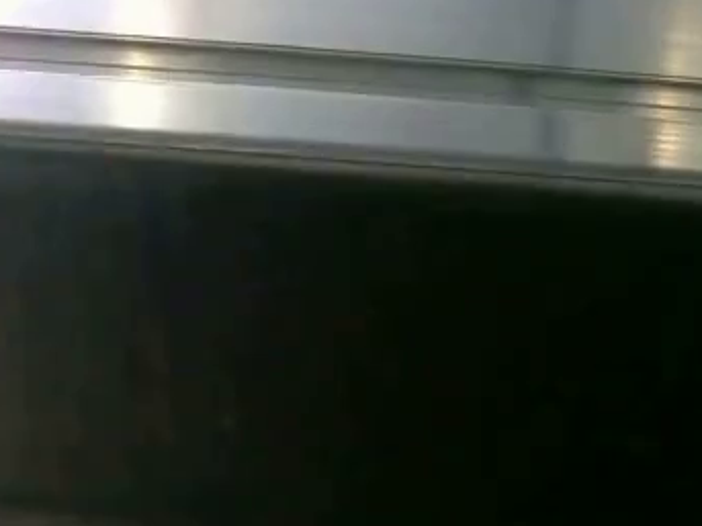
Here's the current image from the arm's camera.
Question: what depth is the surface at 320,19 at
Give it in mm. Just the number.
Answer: 192

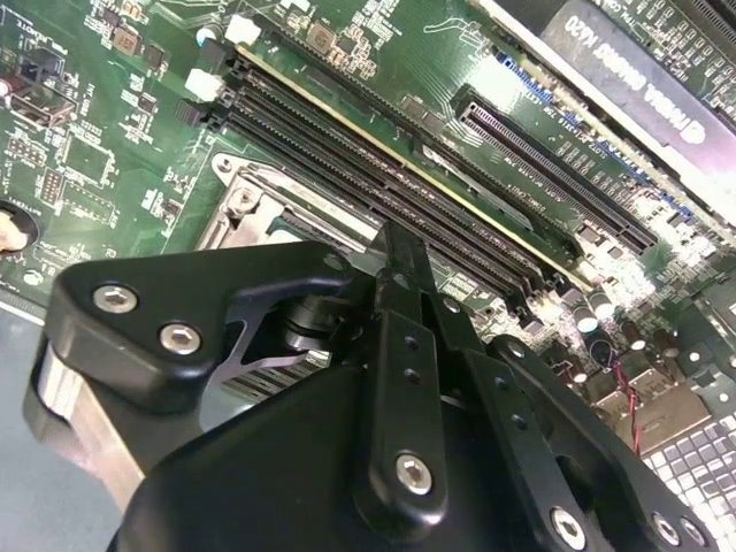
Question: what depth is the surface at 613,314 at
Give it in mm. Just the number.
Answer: 203

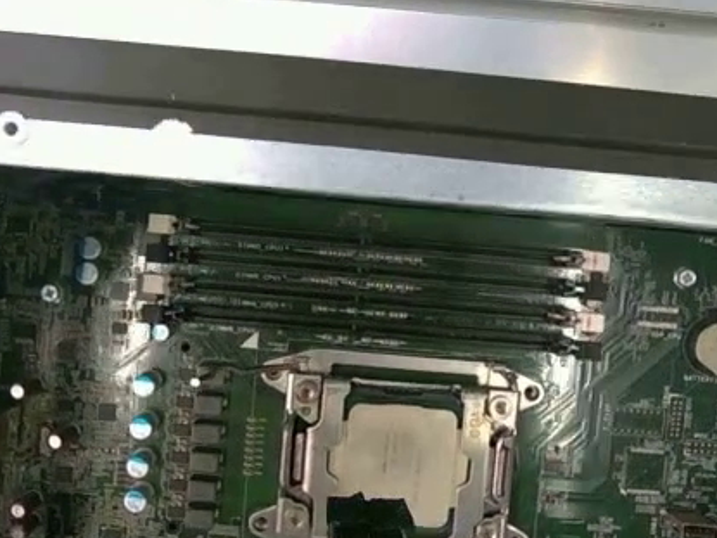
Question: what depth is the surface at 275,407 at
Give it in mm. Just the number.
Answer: 252

